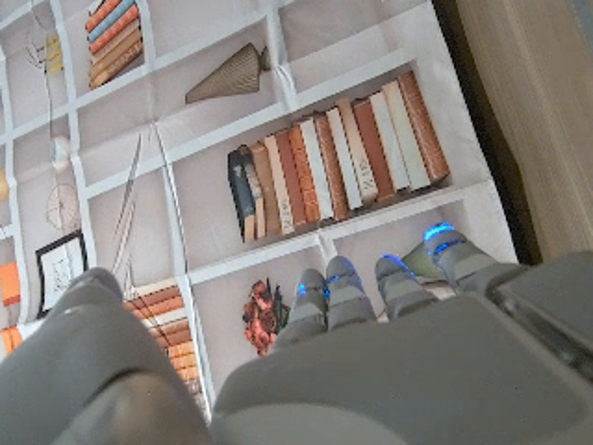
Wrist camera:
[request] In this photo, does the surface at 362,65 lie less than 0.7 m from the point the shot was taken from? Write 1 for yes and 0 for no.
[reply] 1
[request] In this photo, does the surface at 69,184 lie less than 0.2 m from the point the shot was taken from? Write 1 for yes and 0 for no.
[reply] 0
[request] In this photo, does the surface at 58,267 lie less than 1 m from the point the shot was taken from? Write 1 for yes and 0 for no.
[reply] 1
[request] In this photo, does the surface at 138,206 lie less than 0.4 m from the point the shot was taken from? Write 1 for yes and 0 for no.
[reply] 0
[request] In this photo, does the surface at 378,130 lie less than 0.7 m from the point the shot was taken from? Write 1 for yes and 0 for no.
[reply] 1
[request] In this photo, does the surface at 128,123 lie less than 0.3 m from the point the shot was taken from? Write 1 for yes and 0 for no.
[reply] 0
